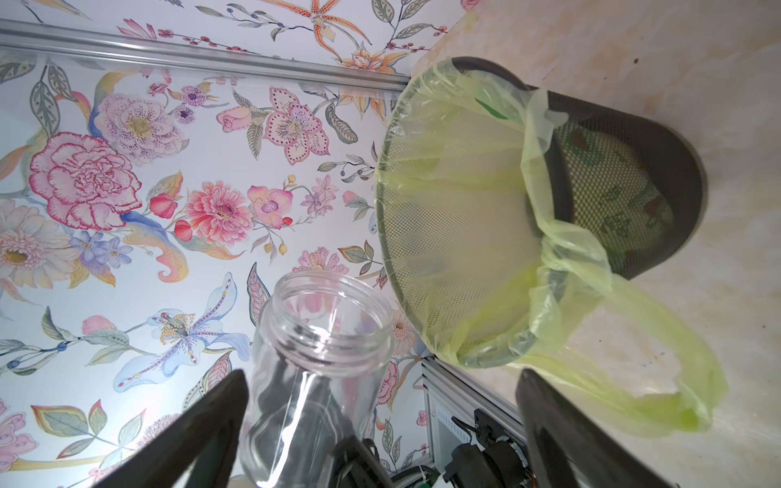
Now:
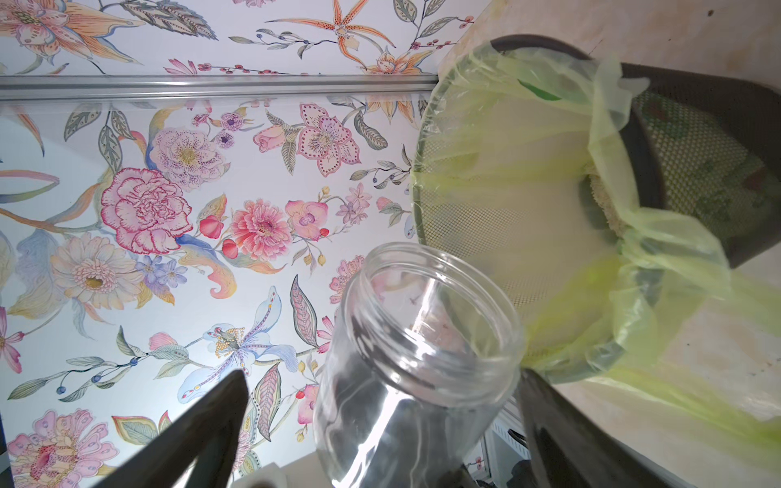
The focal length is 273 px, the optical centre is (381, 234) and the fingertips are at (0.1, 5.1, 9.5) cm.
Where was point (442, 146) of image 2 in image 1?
[406, 148]
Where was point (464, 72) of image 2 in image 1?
[428, 82]
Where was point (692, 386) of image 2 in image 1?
[592, 372]
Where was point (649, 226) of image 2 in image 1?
[558, 235]
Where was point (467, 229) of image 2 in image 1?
[425, 228]
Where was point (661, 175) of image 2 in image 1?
[571, 195]
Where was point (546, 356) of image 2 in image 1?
[480, 344]
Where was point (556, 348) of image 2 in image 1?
[489, 338]
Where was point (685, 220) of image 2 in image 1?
[584, 232]
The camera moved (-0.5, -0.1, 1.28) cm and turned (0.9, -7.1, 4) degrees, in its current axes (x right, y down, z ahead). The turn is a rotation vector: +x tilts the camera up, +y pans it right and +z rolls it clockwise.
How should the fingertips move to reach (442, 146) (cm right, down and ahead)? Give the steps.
Same point in image 1: (406, 148)
Lens distortion: small
Corrected for the turn = (406, 148) rotated by (-0.9, 7.1, -4) degrees = (434, 148)
Shift in x = 434 - 442 = -8 px, too small to triangulate
Depth ≈ 28.4 cm
Right of the camera ≈ 6.3 cm
Down from the camera ≈ -8.5 cm
Offset = (right, down, depth) - fingertips = (6.3, -8.5, 28.4) - (0.1, 5.1, 9.5) = (6.2, -13.6, 18.9) cm
Would closing now pinch that exact spot? no
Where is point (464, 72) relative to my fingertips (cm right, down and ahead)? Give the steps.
Same point in image 1: (428, 82)
Lens distortion: small, but non-square pixels can throw off triangulation
Depth ≈ 21.0 cm
Right of the camera ≈ 6.4 cm
Down from the camera ≈ -11.6 cm
Offset = (right, down, depth) - fingertips = (6.4, -11.6, 21.0) - (0.1, 5.1, 9.5) = (6.3, -16.7, 11.5) cm
Would closing now pinch that exact spot? no
